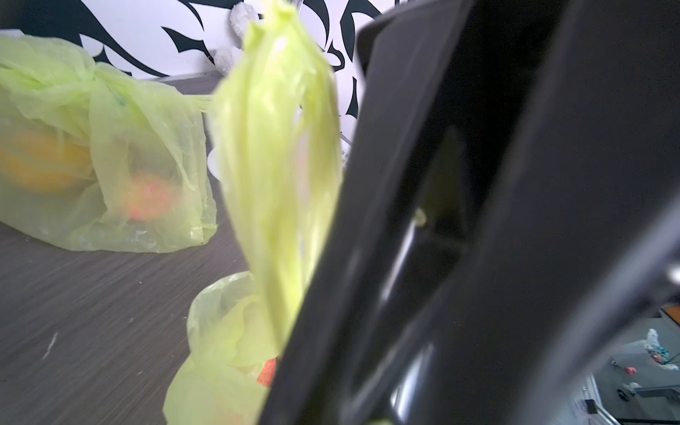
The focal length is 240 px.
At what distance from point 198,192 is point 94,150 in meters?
0.104

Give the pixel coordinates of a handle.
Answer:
[279,155]

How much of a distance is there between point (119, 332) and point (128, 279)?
58mm

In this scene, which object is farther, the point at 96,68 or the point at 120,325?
the point at 120,325

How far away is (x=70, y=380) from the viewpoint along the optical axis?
0.236m

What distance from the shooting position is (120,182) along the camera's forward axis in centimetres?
27.2

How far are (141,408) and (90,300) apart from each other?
12.7 cm

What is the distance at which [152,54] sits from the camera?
1.611ft

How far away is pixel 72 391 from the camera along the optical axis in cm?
23.3

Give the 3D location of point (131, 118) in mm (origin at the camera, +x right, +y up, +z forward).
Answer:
(-230, 86, 254)

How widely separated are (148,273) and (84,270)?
0.061 m

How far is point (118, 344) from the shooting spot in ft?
0.866

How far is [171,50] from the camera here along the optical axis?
51.8 centimetres

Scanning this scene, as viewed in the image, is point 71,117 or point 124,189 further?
point 124,189

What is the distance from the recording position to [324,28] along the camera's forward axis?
0.704 metres

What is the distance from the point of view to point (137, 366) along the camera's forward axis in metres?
0.263

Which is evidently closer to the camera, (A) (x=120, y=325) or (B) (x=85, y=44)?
(A) (x=120, y=325)

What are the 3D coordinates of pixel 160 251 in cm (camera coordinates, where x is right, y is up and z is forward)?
(-25.2, -6.0, 32.3)
